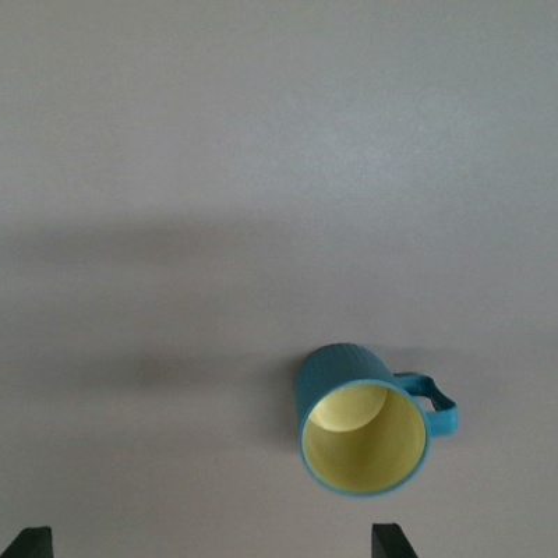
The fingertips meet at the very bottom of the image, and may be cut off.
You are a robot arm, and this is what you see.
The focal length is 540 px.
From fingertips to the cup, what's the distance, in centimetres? 27.8
